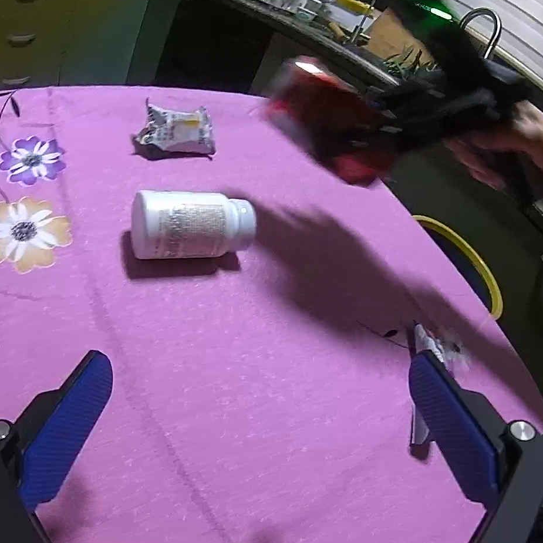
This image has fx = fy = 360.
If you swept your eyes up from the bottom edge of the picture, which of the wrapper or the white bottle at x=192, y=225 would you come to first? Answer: the white bottle
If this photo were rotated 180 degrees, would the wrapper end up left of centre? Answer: no
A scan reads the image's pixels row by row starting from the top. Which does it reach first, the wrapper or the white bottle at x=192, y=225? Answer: the wrapper
